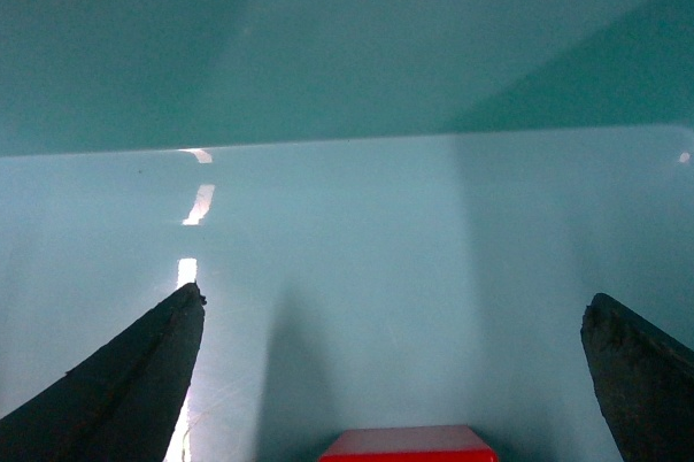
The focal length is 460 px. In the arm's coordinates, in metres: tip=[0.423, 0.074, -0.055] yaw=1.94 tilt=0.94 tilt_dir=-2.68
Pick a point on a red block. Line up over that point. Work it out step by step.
Red block: pixel (406, 441)
Going straight down, the gripper lands at: (396, 315)
Offset right in the picture ≈ 0.002 m
Offset up in the picture ≈ -0.028 m
Picture right, in the arm's axes = (cos(yaw), sin(yaw)) = (cos(1.94), sin(1.94)) = (-0.361, 0.933)
Picture up, in the arm's axes = (-sin(yaw), cos(yaw)) = (-0.933, -0.361)
Move = offset right * picture right + offset up * picture up = 0.002 * (-0.361, 0.933) + (-0.028) * (-0.933, -0.361) = (0.025, 0.012) m
New position = tip + move = (0.423, 0.074) + (0.025, 0.012) = (0.448, 0.086) m
Distance to move = sqrt(0.025^2 + 0.012^2) = 0.028 m
Lined up before the move (within 0.02 m)? 0.028 >= 0.02, so no
